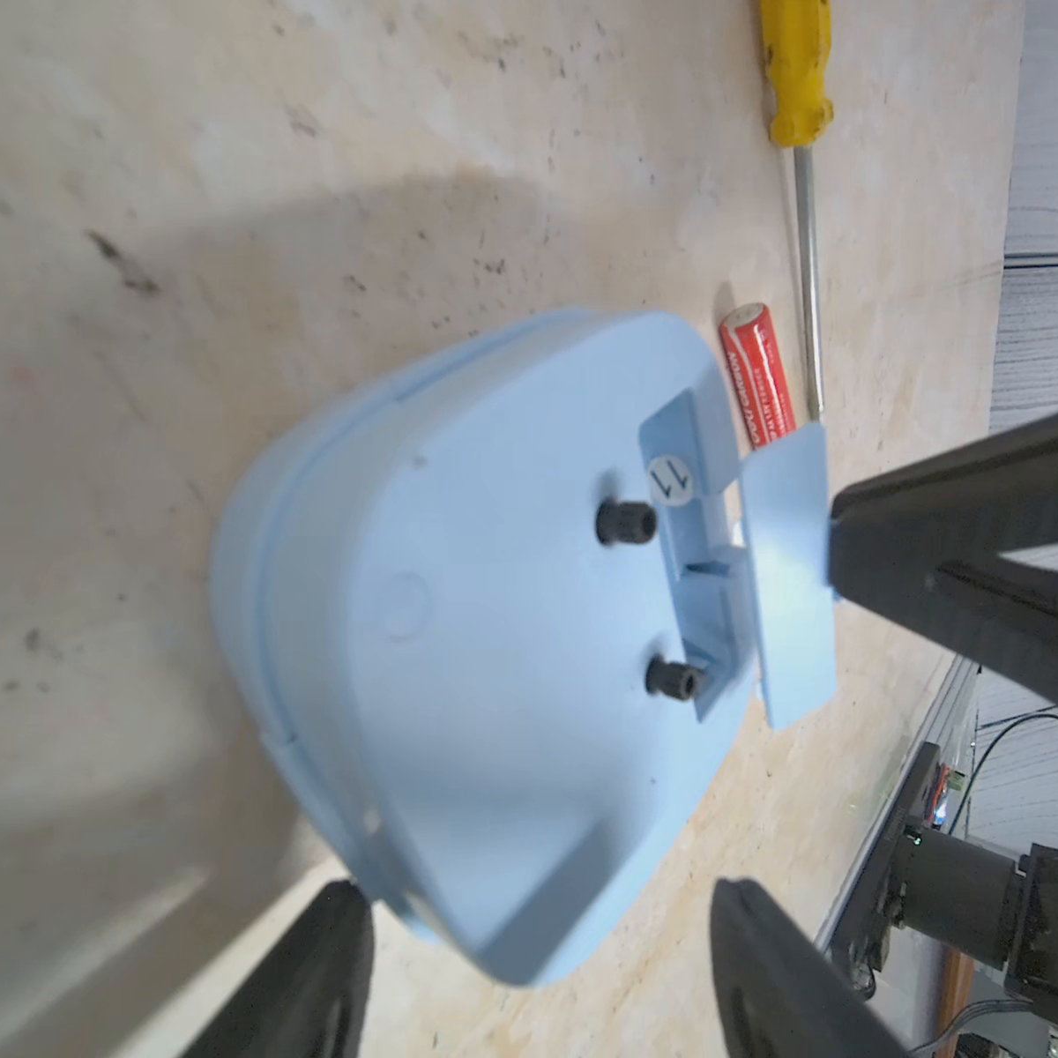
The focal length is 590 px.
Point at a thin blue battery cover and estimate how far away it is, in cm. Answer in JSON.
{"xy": [790, 567], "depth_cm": 9.2}
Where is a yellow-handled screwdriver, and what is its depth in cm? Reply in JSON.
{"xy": [800, 73], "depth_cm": 16.3}
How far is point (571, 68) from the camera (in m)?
0.118
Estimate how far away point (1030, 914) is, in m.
0.339
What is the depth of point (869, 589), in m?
0.094
